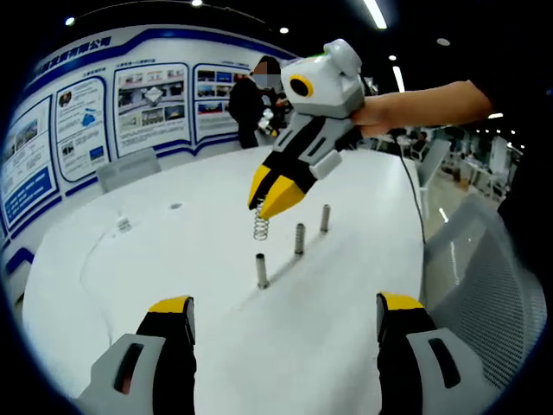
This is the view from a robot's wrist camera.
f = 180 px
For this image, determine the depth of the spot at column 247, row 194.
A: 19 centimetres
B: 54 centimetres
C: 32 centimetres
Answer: B
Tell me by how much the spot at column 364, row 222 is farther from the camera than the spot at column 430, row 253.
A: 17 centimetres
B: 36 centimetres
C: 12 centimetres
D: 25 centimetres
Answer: C
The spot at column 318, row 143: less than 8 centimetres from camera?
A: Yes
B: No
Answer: B
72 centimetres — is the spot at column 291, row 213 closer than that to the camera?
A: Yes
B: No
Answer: A
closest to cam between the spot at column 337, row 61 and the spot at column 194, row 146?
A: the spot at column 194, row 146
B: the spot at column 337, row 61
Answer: B
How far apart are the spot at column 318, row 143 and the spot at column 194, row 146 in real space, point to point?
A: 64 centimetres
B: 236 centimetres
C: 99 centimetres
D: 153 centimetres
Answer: B
